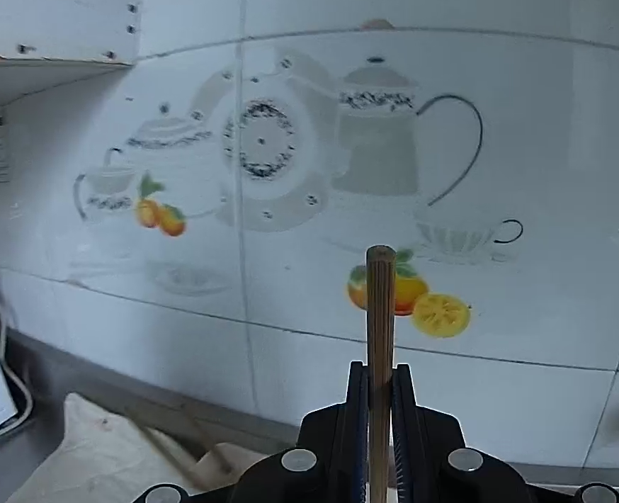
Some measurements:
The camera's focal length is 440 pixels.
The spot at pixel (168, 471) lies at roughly 18 inches from the camera.
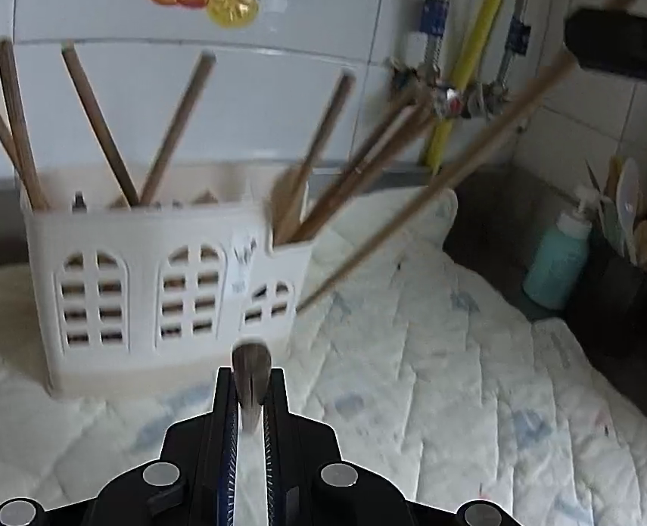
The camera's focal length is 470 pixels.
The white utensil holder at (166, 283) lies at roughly 11 inches from the camera.
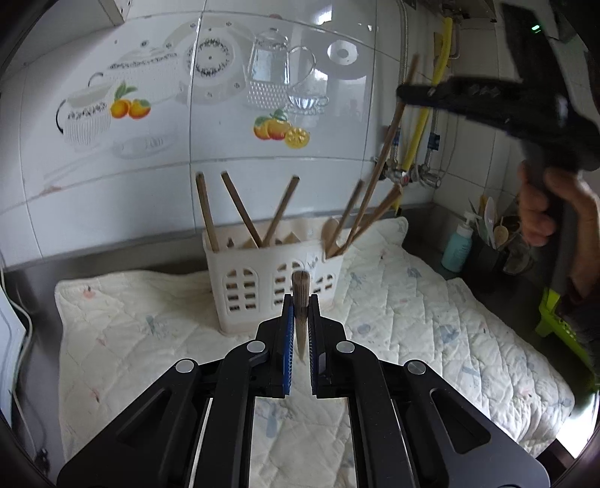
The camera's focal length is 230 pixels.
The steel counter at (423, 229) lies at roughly 25 inches from the camera.
